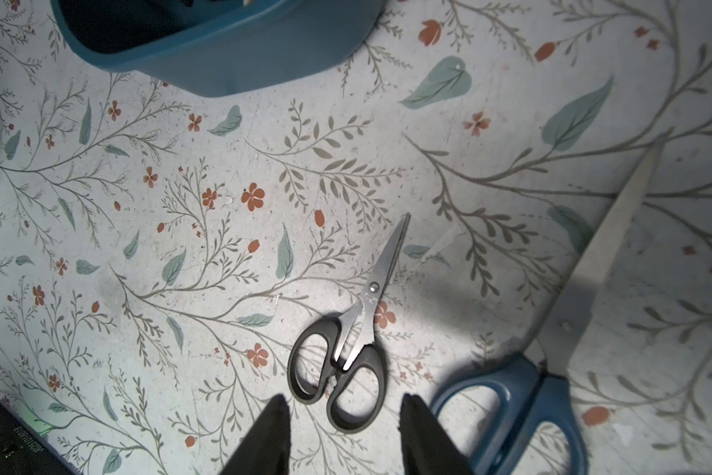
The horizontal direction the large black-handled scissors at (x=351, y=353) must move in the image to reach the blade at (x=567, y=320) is right.
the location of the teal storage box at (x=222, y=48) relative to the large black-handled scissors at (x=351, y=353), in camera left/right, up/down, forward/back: 5.2 centimetres left, 13.1 centimetres up and 4.4 centimetres back
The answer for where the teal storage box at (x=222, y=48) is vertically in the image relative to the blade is up.
